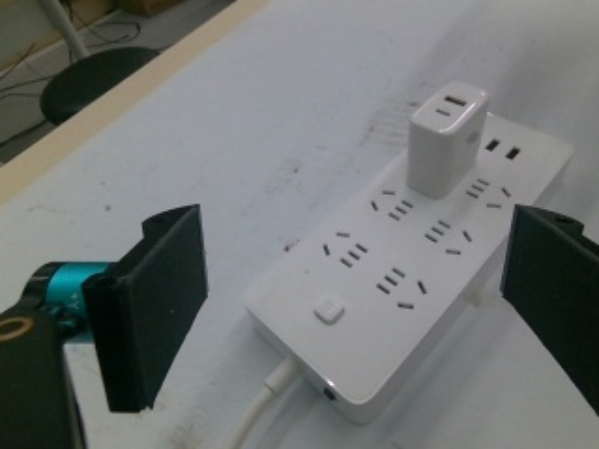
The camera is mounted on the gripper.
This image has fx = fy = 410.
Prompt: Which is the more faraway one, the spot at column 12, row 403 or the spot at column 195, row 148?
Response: spot at column 195, row 148

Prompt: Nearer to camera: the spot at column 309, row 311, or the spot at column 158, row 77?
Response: spot at column 309, row 311

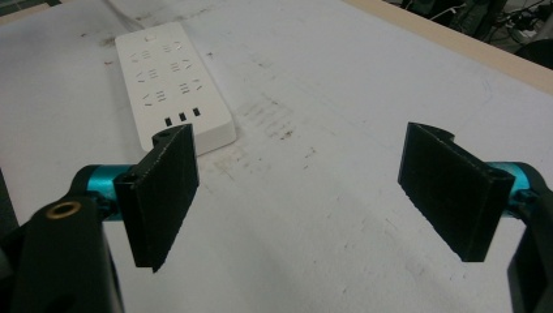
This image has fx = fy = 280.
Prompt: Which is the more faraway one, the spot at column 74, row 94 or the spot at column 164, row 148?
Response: spot at column 74, row 94

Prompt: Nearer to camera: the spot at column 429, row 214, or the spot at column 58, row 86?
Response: spot at column 429, row 214

